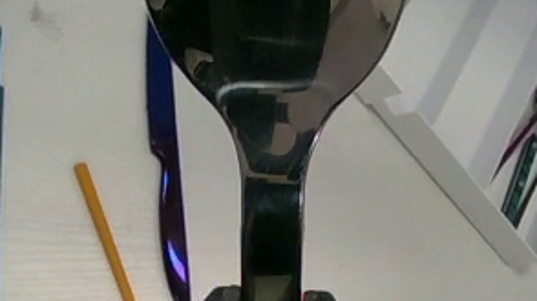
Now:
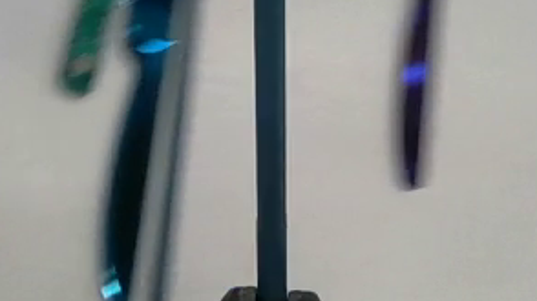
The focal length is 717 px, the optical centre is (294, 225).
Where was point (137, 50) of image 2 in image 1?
out of view
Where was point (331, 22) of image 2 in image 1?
[101, 195]
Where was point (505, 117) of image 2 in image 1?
hidden
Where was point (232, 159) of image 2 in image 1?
[36, 298]
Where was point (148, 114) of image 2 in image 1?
out of view
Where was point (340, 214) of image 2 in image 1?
out of view
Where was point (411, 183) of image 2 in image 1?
out of view
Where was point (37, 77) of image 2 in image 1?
out of view
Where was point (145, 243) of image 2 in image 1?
out of view
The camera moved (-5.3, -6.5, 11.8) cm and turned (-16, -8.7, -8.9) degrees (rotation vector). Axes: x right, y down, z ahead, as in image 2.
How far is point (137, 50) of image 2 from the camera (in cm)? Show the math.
Same point in image 1: out of view, so can't triangulate
Estimated depth: about 26.5 cm
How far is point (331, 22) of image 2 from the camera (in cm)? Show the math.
Same point in image 1: (101, 195)
Lens distortion: small
Corrected for the turn = (101, 195) rotated by (16, 8.7, 8.9) degrees = (230, -32)
Parallax in x = 230 - 331 = -101 px
Pixels from centre = 230 - 294 = -64 px
Depth = (focal length * move right - pixels from centre * move ahead) / parallax = (717 * (-5.3) - (-64) * 11.8) / (-101) = (-3800.1 - (-755.2)) / (-101) = -3044.9 / (-101) = 30.1 cm
